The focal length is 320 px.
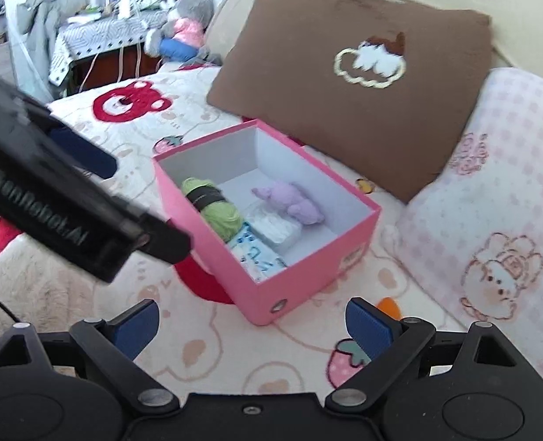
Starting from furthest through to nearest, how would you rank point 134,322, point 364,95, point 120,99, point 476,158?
1. point 120,99
2. point 364,95
3. point 476,158
4. point 134,322

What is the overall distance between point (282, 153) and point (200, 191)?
0.529ft

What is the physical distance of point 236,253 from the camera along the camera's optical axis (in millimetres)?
451

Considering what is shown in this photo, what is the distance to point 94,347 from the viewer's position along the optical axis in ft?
0.23

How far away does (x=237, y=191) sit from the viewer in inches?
23.46

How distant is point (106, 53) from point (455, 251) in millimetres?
1490

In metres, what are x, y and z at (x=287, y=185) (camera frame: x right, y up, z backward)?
(0.026, 0.056, -0.529)

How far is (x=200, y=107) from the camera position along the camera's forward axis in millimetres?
827

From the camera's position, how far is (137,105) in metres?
0.82

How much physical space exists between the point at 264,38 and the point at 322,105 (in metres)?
0.26

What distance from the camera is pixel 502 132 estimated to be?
0.38 meters

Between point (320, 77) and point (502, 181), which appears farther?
point (320, 77)

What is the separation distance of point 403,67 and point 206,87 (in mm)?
620

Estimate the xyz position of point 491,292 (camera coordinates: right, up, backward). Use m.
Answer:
(0.308, -0.097, -0.372)

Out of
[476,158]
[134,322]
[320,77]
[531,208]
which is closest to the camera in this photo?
[134,322]

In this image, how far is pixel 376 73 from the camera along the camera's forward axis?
1.690 feet

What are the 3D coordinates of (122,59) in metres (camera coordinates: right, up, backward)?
(-0.661, 0.736, -1.239)

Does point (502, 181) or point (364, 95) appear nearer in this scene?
point (502, 181)

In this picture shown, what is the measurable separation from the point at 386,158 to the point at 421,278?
0.23m

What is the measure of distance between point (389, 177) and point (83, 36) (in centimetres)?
135.2

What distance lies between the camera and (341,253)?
0.41m

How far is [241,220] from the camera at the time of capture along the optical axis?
48.9cm

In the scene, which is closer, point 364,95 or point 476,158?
point 476,158
